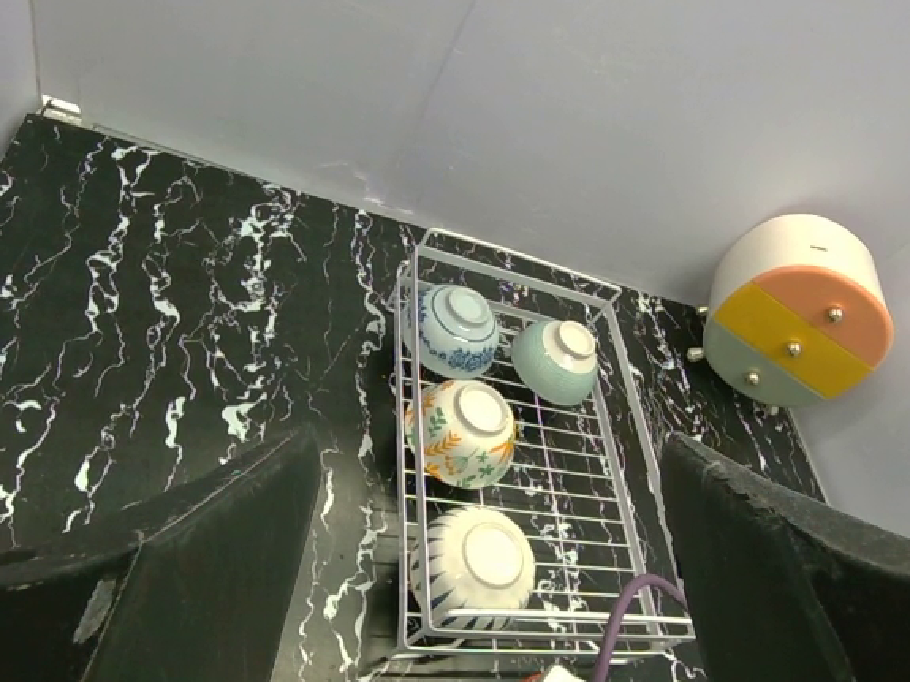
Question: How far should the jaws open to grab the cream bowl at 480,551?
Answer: 9.0 cm

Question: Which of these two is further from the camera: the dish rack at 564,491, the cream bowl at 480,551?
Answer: The dish rack

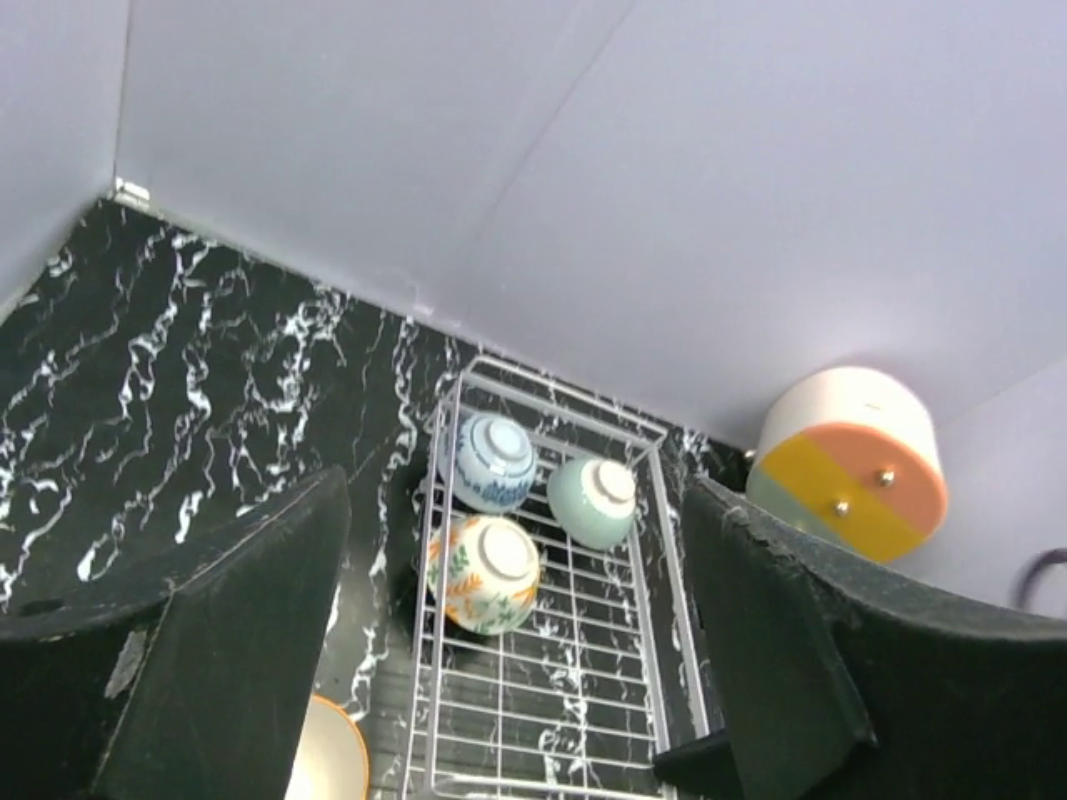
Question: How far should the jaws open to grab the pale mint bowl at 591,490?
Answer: 9.4 cm

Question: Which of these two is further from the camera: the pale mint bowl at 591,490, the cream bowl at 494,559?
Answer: The pale mint bowl

